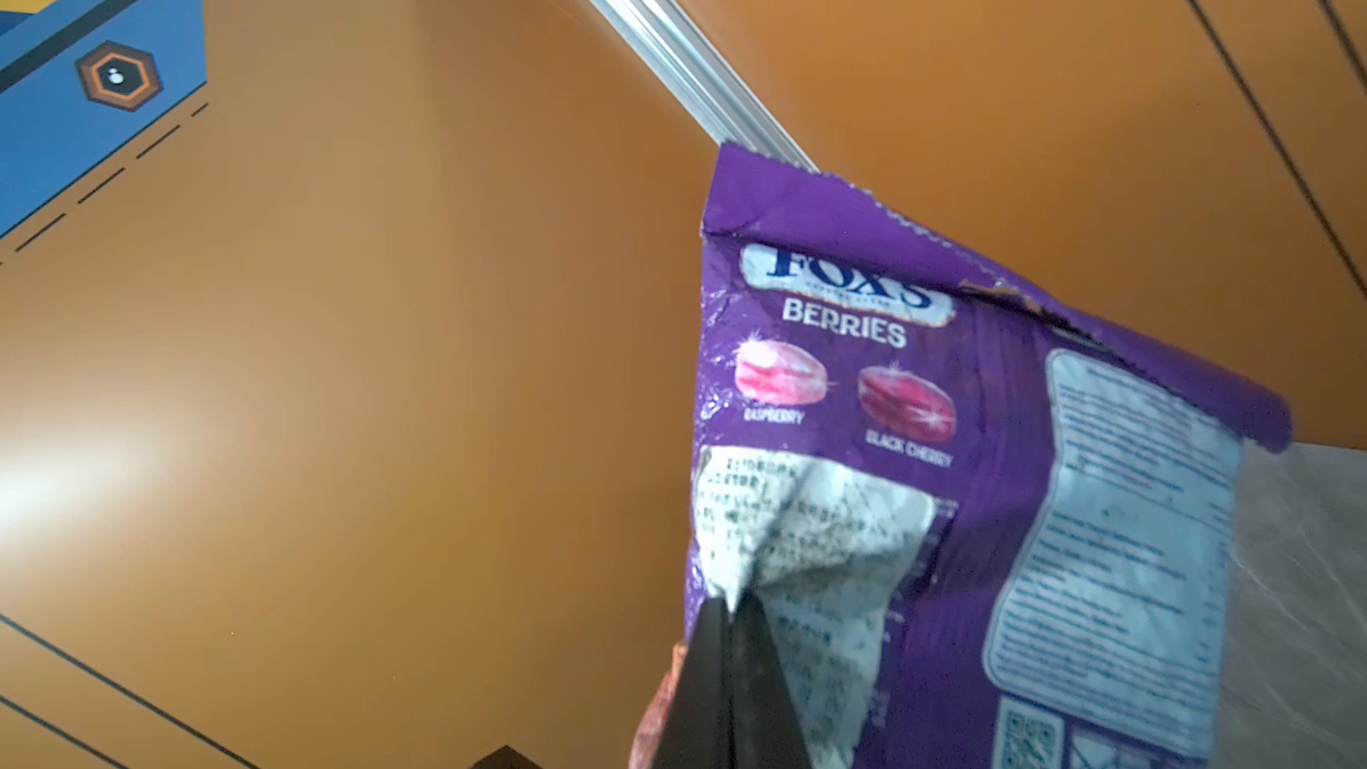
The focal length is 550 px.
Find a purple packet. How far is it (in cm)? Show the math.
Pixel: (938, 430)
Endpoints: (695, 455), (1226, 589)
Size in the image = sqrt((1226 - 695)**2 + (589 - 455)**2) = 548 px
Actual size ~ 11.0 cm
Depth = focal length * actual size / size in the image = 550 * 11.0 / 548 = 11.0 cm
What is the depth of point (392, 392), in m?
0.453
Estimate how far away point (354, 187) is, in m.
0.449
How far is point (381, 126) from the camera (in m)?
0.458
